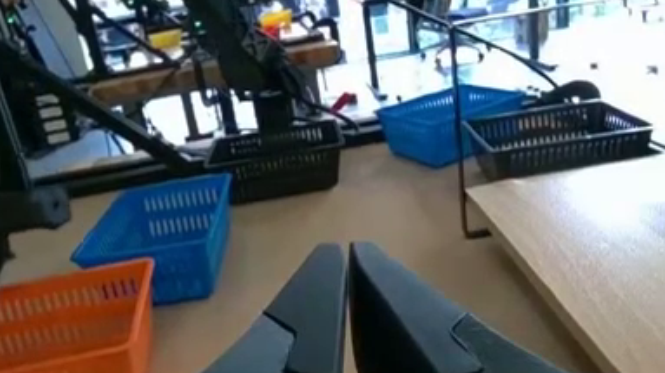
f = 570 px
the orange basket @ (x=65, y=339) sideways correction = Left 0.198 meters
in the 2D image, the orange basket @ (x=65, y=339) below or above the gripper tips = Below
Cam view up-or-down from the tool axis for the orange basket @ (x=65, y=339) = Down
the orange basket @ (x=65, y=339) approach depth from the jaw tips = 0.271 meters
